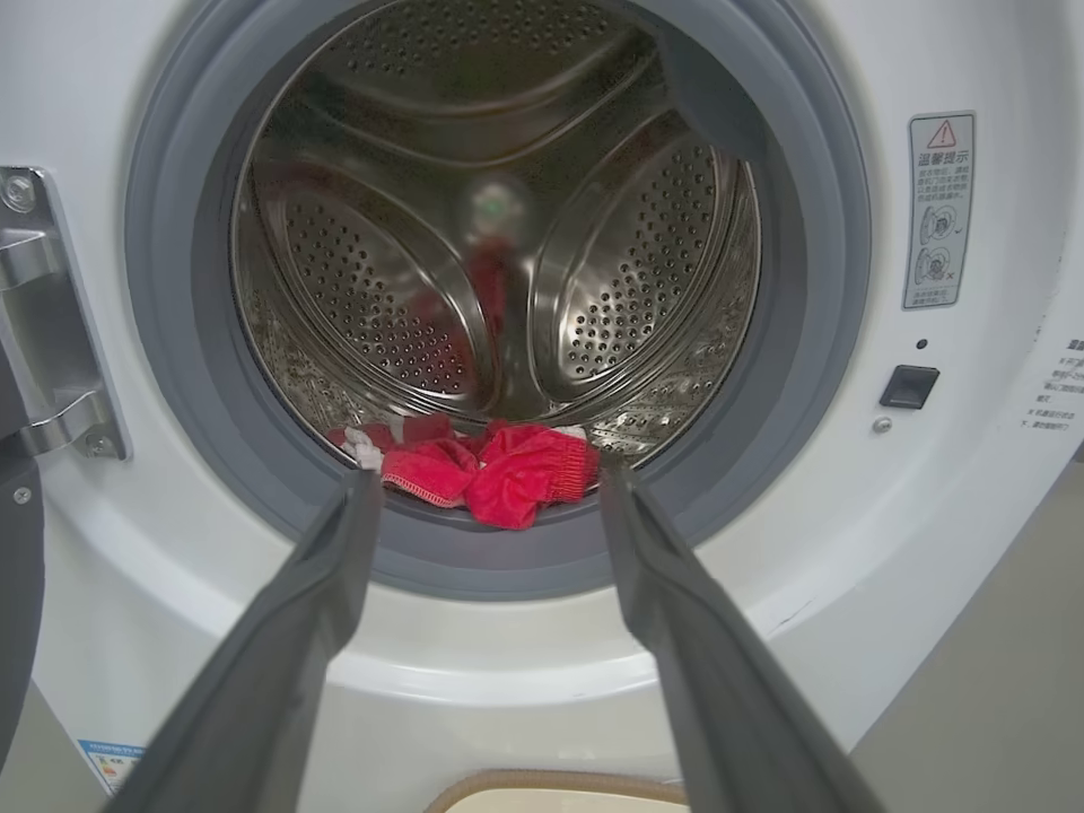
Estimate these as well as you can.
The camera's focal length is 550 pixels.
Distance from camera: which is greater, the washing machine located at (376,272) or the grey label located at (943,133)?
washing machine
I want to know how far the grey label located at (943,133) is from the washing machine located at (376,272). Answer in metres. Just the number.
0.510
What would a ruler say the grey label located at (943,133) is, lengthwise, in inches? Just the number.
3.2
